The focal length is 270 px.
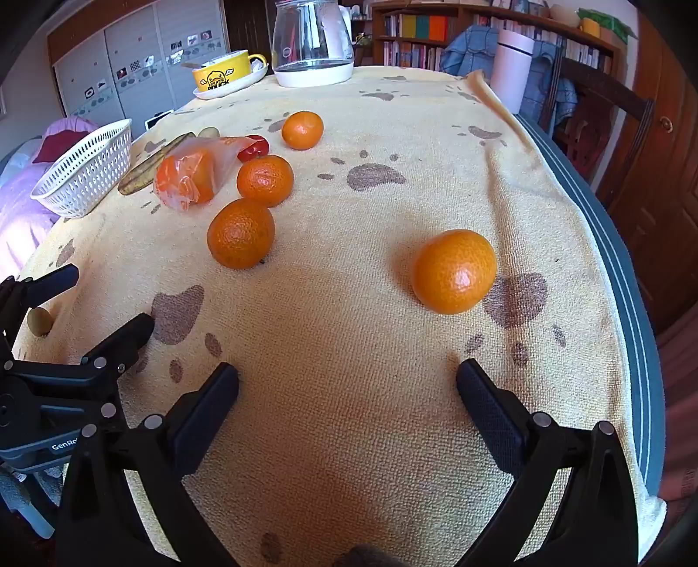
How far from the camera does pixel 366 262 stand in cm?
14.5

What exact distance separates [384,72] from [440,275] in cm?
53.6

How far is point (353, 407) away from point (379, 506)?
0.043m

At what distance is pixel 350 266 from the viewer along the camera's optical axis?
0.144 m

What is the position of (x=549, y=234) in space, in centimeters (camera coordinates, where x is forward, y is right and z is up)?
(14.2, 13.8, 3.6)

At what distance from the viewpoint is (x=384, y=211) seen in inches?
6.68

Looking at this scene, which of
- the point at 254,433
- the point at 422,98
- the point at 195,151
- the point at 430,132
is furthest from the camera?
the point at 422,98

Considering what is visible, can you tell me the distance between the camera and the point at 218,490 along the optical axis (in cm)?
7.7

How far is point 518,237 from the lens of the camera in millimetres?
143

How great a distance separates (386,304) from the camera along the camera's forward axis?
12.9 cm

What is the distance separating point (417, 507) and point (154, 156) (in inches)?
14.11

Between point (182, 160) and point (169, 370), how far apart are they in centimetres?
14.5

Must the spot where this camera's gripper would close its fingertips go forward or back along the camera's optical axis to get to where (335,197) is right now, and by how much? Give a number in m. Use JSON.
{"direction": "forward", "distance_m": 0.052}

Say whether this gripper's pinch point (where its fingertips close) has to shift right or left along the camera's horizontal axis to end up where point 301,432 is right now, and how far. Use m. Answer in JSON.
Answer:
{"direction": "left", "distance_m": 0.019}

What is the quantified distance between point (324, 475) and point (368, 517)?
2.4cm

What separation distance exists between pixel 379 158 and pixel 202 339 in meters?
0.192

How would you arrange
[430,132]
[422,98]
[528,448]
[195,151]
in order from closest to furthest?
[528,448]
[195,151]
[430,132]
[422,98]

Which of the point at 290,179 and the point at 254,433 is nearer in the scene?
the point at 254,433

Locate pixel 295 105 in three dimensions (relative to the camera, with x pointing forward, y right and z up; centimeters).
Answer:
(30.6, -7.1, 25.2)

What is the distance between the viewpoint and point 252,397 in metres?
0.102

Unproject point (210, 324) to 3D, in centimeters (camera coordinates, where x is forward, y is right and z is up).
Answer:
(12.4, -6.9, -1.9)

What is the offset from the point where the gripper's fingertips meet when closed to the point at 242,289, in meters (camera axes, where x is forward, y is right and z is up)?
(0.007, -0.057, 0.036)

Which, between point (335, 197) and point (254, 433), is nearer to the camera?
point (254, 433)

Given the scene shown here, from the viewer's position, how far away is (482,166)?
0.206m

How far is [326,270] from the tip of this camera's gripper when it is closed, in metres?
0.049

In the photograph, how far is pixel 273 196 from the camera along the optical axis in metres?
0.166

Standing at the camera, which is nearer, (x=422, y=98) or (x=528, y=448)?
(x=528, y=448)
